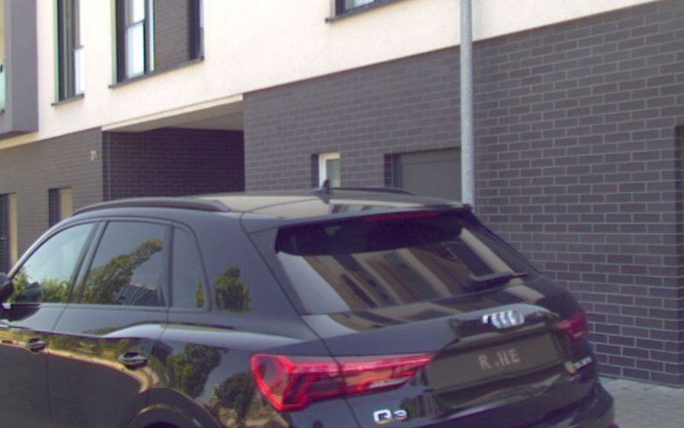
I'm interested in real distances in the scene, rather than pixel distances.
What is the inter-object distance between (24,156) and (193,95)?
7.08 m

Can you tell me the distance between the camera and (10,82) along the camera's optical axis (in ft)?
55.5

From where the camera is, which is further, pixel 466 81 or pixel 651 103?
pixel 466 81

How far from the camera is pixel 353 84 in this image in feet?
32.0

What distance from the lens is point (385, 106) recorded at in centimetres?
941

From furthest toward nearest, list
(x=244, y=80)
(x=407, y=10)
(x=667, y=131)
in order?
(x=244, y=80)
(x=407, y=10)
(x=667, y=131)

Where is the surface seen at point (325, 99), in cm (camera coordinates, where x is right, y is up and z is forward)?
(-21, 129, 1015)

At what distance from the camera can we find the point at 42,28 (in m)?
16.9

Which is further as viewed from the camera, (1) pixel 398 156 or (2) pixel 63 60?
(2) pixel 63 60

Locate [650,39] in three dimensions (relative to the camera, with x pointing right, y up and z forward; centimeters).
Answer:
(243, 134, 707)

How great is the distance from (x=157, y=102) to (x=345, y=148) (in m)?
4.55

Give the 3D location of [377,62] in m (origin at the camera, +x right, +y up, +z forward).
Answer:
(0.37, 1.60, 9.52)

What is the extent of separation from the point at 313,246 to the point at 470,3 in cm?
562

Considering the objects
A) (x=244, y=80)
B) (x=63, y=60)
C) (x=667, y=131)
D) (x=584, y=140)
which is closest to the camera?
(x=667, y=131)

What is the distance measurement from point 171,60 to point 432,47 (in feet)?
18.0

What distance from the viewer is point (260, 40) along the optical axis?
1112cm

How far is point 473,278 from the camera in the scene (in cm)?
305

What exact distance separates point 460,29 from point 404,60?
0.83m

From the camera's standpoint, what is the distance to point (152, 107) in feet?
44.0

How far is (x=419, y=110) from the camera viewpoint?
29.6 ft

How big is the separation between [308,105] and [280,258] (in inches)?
295

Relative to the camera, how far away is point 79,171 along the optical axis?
1569 centimetres
